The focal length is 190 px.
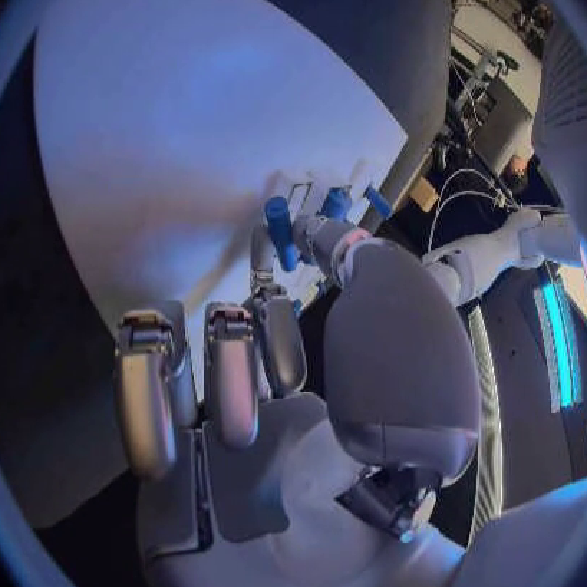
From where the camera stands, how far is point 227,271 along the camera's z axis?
0.138m

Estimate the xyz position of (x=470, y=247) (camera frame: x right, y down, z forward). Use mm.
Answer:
(369, -74, 298)

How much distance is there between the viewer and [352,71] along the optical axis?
0.089 meters

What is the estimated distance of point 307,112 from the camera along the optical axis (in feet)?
0.304

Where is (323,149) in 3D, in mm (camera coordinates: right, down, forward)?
(22, -85, 126)

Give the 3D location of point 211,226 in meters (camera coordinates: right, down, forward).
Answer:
(-0.045, -0.029, 0.099)

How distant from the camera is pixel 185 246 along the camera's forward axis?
9.3 centimetres

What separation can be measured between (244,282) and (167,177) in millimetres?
109

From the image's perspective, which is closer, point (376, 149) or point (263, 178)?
point (263, 178)

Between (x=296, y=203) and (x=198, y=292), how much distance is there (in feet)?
0.272

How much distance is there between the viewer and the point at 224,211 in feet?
0.327

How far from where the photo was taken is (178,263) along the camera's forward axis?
0.096 metres

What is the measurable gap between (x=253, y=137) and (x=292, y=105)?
0.026m

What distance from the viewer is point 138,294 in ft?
0.275

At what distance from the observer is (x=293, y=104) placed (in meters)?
0.082

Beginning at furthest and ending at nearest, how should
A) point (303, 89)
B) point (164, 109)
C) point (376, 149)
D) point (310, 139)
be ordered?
point (376, 149), point (310, 139), point (303, 89), point (164, 109)

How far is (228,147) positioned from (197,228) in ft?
0.123

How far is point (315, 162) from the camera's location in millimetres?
130

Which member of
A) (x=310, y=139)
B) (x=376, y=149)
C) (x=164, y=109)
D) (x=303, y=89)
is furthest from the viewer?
(x=376, y=149)

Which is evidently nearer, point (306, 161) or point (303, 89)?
point (303, 89)

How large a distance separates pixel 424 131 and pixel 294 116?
42.0 cm

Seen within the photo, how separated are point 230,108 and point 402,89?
202mm

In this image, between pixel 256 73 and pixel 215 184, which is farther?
pixel 215 184
